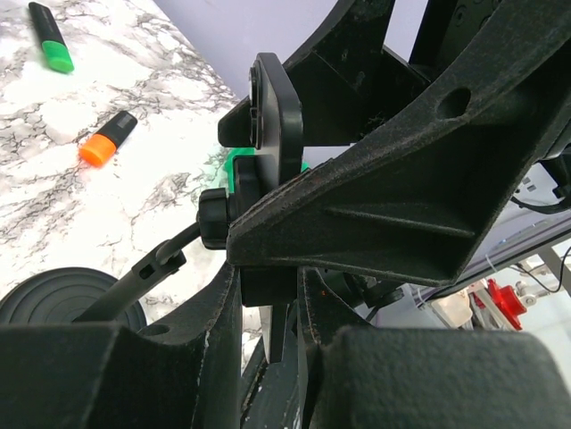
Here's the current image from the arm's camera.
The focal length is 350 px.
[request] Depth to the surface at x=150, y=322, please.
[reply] 12.9 inches.
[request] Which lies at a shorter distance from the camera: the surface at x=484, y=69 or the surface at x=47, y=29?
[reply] The surface at x=484, y=69.
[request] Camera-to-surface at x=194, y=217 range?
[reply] 17.5 inches.
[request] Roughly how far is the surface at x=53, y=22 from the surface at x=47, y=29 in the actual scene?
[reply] 0.8 inches.
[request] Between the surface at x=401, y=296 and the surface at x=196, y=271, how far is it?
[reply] 10.3 inches.
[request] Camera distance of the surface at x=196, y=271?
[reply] 15.8 inches.
